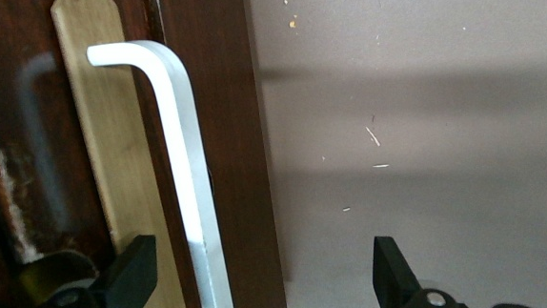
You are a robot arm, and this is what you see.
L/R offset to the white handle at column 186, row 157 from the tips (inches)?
1.1 inches left
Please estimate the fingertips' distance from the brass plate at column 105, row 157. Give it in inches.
about 3.1 inches
